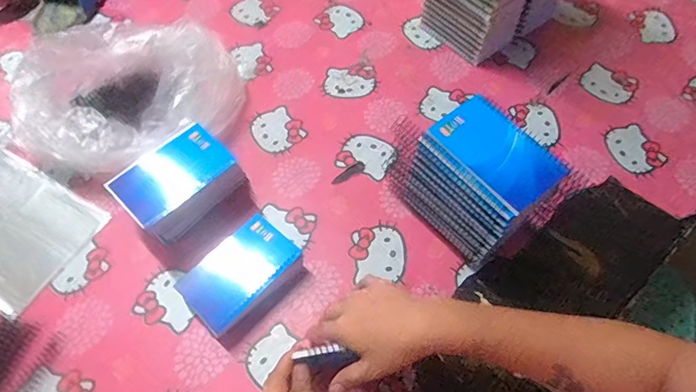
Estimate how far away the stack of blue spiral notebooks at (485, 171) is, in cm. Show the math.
Edges: (518, 127), (428, 223)
Actual size ≈ 15.7 cm
Size in pixels = √((518 - 428)² + (223 - 127)²) = 132 px
Focal length ≈ 470 px
Depth = focal length × actual size / size in pixels = 470 × 15.7 / 132 = 55.9 cm
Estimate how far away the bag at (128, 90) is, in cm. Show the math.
Edges: (11, 127), (233, 58)
Actual size ≈ 33.1 cm
Size in pixels = √((233 - 11)² + (127 - 58)²) = 232 px
Depth = focal length × actual size / size in pixels = 470 × 33.1 / 232 = 67.1 cm
